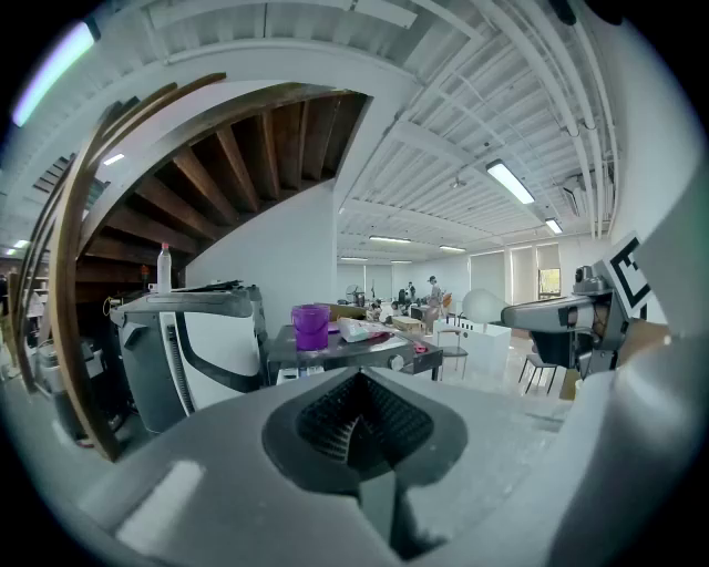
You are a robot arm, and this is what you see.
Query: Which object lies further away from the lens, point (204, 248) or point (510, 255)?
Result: point (510, 255)
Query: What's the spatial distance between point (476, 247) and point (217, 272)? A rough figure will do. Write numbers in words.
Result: six hundred forty-seven centimetres
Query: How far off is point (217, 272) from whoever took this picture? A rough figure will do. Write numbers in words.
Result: one hundred fifty-one centimetres
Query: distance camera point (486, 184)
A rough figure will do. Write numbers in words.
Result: one hundred sixty centimetres
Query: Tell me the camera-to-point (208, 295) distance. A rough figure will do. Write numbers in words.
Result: fifty-nine centimetres
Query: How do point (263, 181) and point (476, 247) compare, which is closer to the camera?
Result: point (263, 181)
